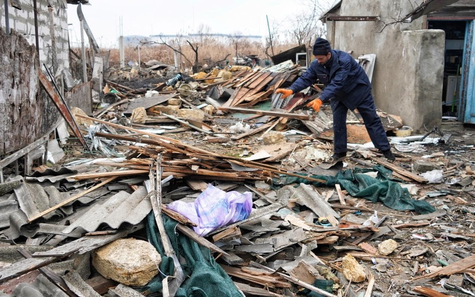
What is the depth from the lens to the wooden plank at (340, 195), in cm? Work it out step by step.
Edges: (337, 183), (344, 205)
Physical size parallel to the image plane: about 28.9 cm
Apparent size = sqrt((344 - 337)^2 + (205 - 183)^2) = 23 px
Focal length: about 400 px
Distance from the camera = focal length * physical size / apparent size = 400 * 28.9 / 23 = 502.6 cm
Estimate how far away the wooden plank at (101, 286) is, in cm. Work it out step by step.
Edges: (89, 278), (104, 293)
Physical size parallel to the image plane: about 16.0 cm
Apparent size = sqrt((104 - 89)^2 + (293 - 278)^2) = 21 px
Distance from the camera = focal length * physical size / apparent size = 400 * 16.0 / 21 = 304.8 cm
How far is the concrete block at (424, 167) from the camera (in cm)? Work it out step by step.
Edges: (412, 166), (437, 166)
Physical size parallel to the image plane: about 40.0 cm
Apparent size = 437 - 412 = 25 px
Distance from the camera = focal length * physical size / apparent size = 400 * 40.0 / 25 = 640.0 cm
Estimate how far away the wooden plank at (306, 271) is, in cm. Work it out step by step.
Edges: (294, 267), (313, 283)
Physical size parallel to the image plane: about 20.9 cm
Apparent size = sqrt((313 - 294)^2 + (283 - 267)^2) = 25 px
Distance from the camera = focal length * physical size / apparent size = 400 * 20.9 / 25 = 334.4 cm
